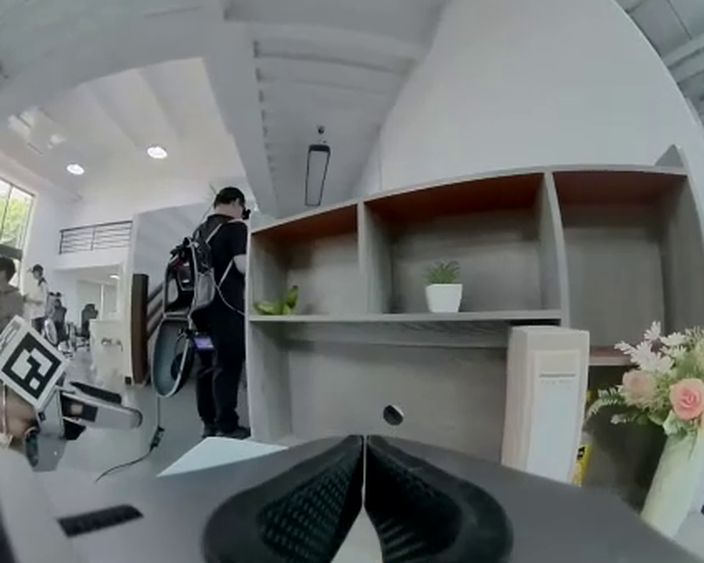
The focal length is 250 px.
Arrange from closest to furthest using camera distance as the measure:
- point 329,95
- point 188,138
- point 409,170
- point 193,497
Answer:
point 193,497 < point 409,170 < point 329,95 < point 188,138

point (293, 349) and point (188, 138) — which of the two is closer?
point (293, 349)

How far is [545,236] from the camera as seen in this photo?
337mm

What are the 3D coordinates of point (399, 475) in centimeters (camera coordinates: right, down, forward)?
(1.7, 7.0, 7.3)

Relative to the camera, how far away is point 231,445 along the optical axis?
1.432 ft

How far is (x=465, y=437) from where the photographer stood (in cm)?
41.4

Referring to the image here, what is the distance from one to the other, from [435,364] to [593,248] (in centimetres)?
38.2

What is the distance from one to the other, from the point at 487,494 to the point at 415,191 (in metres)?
0.42

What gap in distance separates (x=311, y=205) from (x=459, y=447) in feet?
10.62

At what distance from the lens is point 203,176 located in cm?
417.4

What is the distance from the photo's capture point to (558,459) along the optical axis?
0.512 ft

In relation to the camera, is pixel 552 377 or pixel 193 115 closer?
pixel 552 377

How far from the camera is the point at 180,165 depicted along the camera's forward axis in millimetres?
3857

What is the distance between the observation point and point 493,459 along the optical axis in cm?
37.6

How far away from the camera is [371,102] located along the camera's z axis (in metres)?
2.00

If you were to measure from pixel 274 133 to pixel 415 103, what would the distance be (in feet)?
4.93

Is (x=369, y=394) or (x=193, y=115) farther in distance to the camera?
(x=193, y=115)

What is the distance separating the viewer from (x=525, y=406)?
0.19 m

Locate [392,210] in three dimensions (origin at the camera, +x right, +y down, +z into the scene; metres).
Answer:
(0.077, -0.140, 0.479)

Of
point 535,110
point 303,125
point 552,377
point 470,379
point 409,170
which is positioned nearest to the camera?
point 552,377

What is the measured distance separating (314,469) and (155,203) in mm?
4877

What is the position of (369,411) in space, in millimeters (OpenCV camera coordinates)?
(38, 299, 528)

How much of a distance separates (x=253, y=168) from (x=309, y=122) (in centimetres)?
84.9
